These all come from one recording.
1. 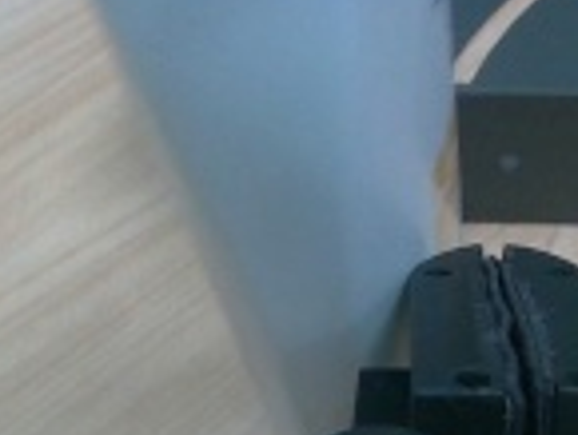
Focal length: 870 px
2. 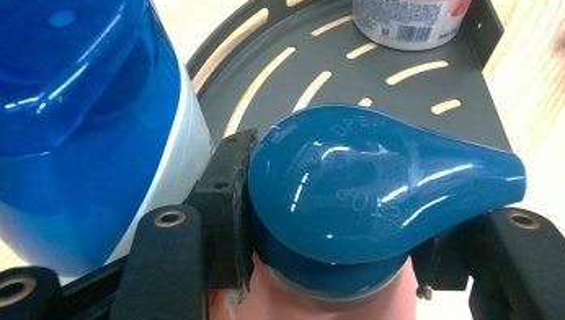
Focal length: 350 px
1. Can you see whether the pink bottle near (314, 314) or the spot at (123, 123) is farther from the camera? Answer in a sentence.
In terms of distance to the camera, between the pink bottle near (314, 314) and the spot at (123, 123) the larger belongs to the pink bottle near (314, 314).
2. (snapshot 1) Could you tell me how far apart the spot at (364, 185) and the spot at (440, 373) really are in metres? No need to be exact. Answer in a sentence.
Taking depth into account, the spot at (364, 185) and the spot at (440, 373) are 0.04 m apart.
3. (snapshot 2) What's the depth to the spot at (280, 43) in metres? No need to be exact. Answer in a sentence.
The spot at (280, 43) sits 0.30 m from the camera.
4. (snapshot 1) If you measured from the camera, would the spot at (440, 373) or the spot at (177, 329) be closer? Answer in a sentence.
Between the spot at (440, 373) and the spot at (177, 329), the one more in the foreground is the spot at (440, 373).
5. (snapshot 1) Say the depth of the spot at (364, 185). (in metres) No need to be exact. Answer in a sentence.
The estimated depth of the spot at (364, 185) from the camera is 0.11 m.
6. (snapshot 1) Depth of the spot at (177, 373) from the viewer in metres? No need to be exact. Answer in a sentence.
The spot at (177, 373) has a depth from the camera of 0.19 m.
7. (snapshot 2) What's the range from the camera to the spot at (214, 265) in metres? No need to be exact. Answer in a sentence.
In camera coordinates, the spot at (214, 265) has a depth of 0.08 m.
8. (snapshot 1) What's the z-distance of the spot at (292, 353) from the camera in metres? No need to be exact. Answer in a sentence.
Judging by eye, the spot at (292, 353) is 0.12 m from the camera.
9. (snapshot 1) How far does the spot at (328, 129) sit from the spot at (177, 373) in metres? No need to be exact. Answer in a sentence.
Measured in 3D, the distance from the spot at (177, 373) to the spot at (328, 129) is 0.10 m.
